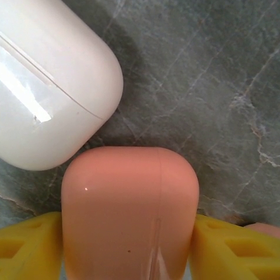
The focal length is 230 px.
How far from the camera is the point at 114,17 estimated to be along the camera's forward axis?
0.067 m

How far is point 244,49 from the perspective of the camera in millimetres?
75

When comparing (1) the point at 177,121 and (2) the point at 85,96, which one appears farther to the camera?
(1) the point at 177,121

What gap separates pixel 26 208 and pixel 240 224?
0.089m

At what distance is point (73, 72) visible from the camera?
5.5cm

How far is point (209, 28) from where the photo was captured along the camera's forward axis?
7.1cm

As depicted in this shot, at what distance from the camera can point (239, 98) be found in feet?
0.263

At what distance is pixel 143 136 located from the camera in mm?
81

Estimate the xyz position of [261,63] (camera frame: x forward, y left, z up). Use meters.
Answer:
(0.077, -0.040, 0.025)

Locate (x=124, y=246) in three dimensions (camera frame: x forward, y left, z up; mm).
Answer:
(72, 5, -34)

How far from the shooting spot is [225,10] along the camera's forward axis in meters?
0.070

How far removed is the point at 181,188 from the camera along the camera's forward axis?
0.070m

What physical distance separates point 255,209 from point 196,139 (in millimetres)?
42

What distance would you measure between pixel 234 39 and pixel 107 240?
7.5cm

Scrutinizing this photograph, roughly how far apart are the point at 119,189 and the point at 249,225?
64mm

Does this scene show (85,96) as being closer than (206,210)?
Yes
